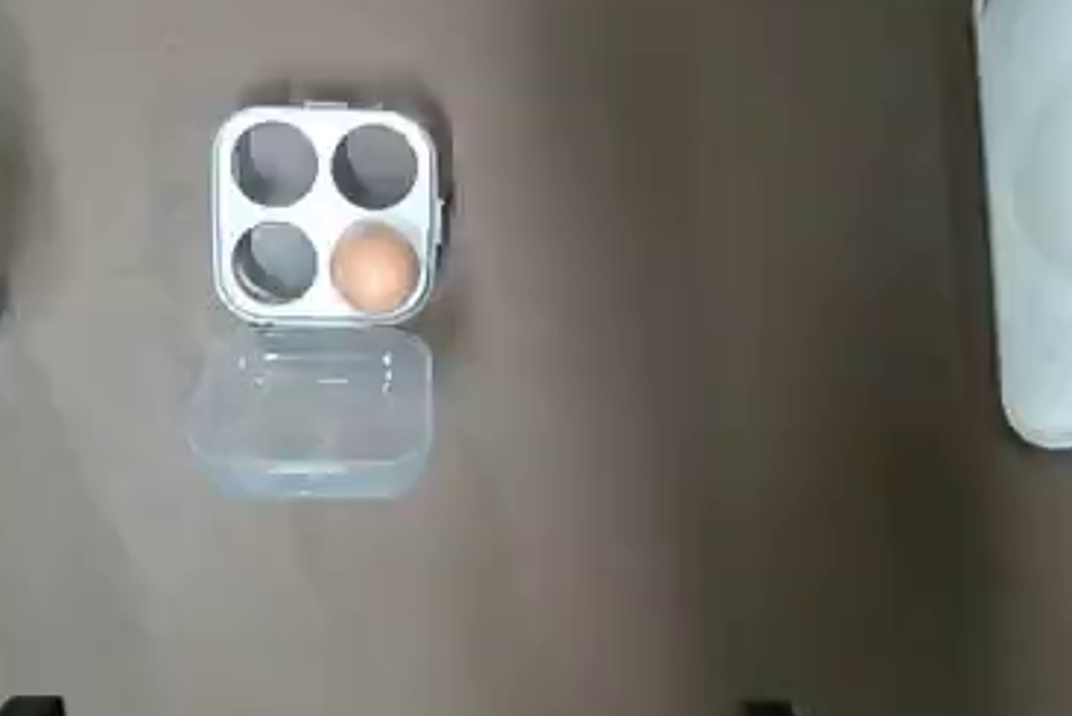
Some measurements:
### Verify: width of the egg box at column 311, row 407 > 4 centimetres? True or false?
True

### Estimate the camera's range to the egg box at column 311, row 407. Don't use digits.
Fifty-one centimetres

